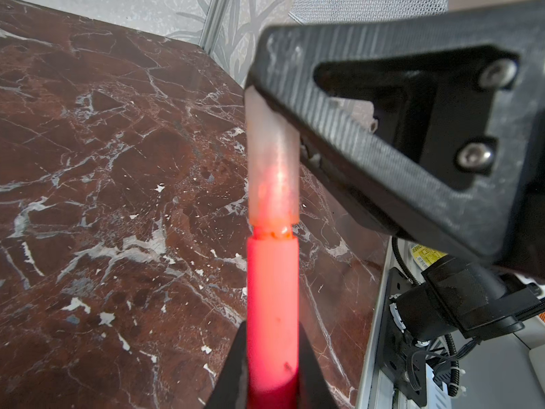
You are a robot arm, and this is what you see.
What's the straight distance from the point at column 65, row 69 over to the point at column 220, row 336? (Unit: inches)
About 15in.
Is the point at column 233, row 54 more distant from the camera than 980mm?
No.
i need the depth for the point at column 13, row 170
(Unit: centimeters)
About 21cm.
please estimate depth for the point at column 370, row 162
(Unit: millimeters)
About 61mm.
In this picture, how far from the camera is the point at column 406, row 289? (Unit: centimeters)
About 40cm.
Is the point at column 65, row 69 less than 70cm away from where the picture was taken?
Yes.
